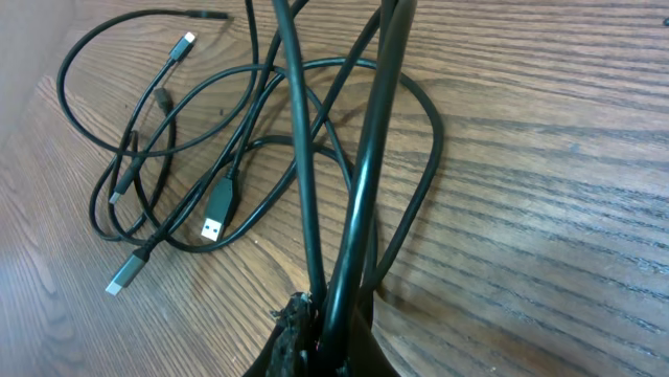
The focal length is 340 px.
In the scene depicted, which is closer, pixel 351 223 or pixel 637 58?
pixel 351 223

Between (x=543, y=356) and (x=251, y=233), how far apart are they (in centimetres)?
15.6

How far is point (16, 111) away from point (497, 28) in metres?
0.800

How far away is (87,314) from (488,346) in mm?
311

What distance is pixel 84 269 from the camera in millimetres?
310

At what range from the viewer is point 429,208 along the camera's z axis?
0.153 metres

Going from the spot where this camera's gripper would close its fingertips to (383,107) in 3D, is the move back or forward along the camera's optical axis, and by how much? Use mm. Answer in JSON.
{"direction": "back", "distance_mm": 25}

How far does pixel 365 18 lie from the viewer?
0.694 ft

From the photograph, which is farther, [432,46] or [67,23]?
[67,23]

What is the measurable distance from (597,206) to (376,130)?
0.335 feet

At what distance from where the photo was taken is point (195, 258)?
230mm

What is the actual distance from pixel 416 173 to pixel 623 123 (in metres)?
0.079

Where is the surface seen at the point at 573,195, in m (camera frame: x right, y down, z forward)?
(0.090, 0.003, 0.125)

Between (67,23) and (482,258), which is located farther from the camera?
(67,23)

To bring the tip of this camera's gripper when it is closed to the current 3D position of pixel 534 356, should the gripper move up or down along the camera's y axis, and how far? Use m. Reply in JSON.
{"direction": "down", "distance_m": 0.024}

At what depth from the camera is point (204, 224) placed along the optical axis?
220 mm

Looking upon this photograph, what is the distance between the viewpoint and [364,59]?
0.196 metres

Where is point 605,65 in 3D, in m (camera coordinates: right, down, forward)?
(0.108, -0.048, 0.132)

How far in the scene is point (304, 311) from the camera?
0.260 ft

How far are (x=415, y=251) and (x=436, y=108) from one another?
70 millimetres

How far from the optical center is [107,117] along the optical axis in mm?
387

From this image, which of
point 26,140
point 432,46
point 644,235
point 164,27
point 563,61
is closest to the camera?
point 644,235

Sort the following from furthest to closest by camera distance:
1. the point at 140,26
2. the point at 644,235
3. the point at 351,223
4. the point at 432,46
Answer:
the point at 140,26
the point at 432,46
the point at 644,235
the point at 351,223

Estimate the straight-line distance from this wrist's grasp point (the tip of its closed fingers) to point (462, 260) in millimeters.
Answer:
70

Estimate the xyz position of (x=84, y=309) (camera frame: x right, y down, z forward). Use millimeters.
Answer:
(-213, 105, 289)

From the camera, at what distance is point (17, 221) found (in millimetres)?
449

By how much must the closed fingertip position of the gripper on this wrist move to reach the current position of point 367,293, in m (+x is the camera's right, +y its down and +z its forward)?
(0.016, 0.012, 0.056)
